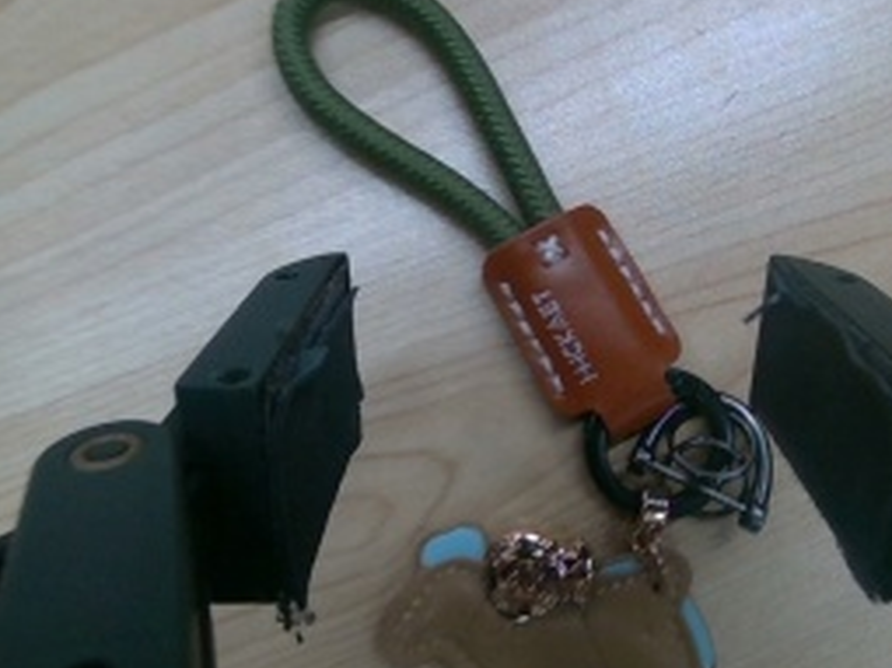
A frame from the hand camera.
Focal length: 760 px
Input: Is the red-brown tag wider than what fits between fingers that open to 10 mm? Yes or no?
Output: yes
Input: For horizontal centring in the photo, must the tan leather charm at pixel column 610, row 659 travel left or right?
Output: left
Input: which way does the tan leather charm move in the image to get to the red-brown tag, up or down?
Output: up
